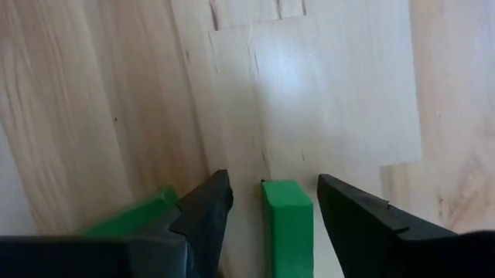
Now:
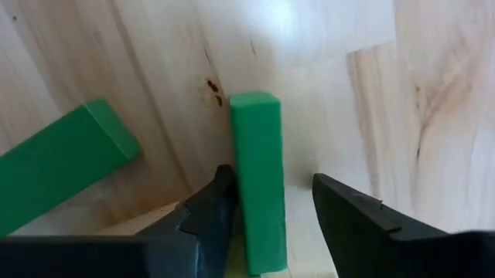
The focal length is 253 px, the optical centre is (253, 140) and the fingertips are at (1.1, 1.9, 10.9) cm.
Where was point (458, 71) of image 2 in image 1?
[476, 188]
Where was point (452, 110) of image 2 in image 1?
[471, 220]
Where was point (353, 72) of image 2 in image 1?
[385, 181]
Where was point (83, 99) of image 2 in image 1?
[154, 187]
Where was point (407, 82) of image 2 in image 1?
[431, 192]
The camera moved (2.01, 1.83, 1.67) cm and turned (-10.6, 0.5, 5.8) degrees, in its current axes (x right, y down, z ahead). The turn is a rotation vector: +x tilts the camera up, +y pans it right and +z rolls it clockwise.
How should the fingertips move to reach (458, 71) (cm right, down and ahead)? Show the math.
Match in image 1: (476, 188)
Lens distortion: small
With the camera's turn undone = (476, 188) rotated by (10.6, -0.5, -5.8) degrees = (471, 118)
Shift in y = 118 − 71 = 47 px
Pixels from centre = 118 − 140 = -22 px
Depth = (focal length × move down − pixels from centre × move ahead) / shift = (253 × 1.83 − (-22) × 1.67) / 47 = (462.99 − (-36.74)) / 47 = 499.73 / 47 = 10.6 cm
Right of the camera = (x − centre x) × depth / focal length = (458 − 253) × 10.6 / 253 = 8.6 cm
Down from the camera = (y − centre y) × depth / focal length = (71 − 140) × 10.6 / 253 = -2.9 cm
From the fingertips = (right, down, depth) − fingertips = (8.6, -2.9, 10.6) − (1.1, 1.9, 10.9) = (7.5, -4.8, -0.3) cm
Between the fingers? no
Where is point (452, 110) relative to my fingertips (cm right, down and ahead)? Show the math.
Match in image 1: (471, 220)
Lens distortion: small
With the camera's turn undone = (471, 220) rotated by (10.6, -0.5, -5.8) degrees = (465, 149)
Shift in y = 149 − 110 = 39 px
Pixels from centre = 149 − 140 = 9 px
Depth = (focal length × move down − pixels from centre × move ahead) / shift = (253 × 1.83 − 9 × 1.67) / 39 = (462.99 − 15.03) / 39 = 447.96 / 39 = 11.5 cm
Right of the camera ≈ 9.2 cm
Down from the camera ≈ -1.4 cm
From the fingertips = (right, down, depth) − fingertips = (9.2, -1.4, 11.5) − (1.1, 1.9, 10.9) = (8.1, -3.3, 0.6) cm
Between the fingers? no
